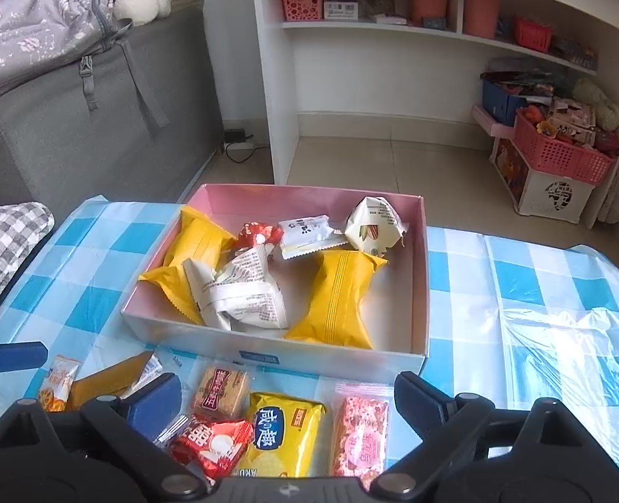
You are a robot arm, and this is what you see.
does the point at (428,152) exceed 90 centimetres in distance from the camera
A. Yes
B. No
A
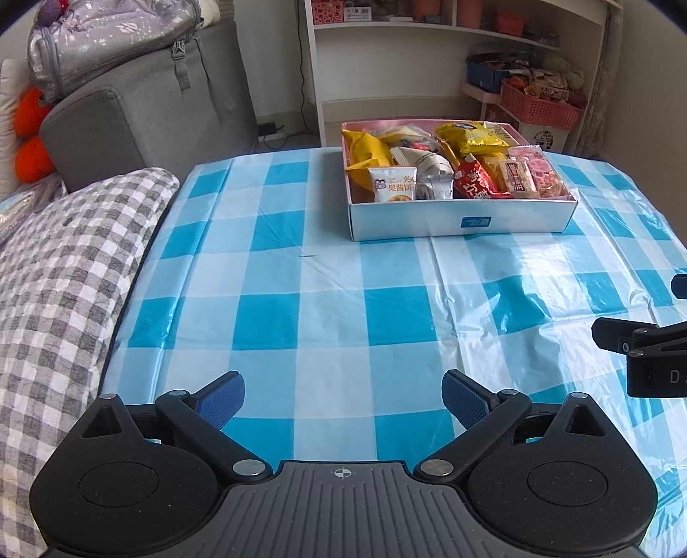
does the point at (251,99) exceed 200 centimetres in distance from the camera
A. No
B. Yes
A
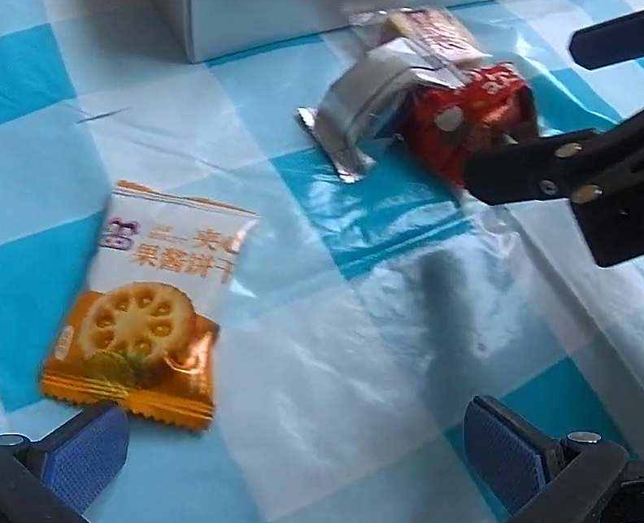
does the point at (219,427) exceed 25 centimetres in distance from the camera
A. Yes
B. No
B
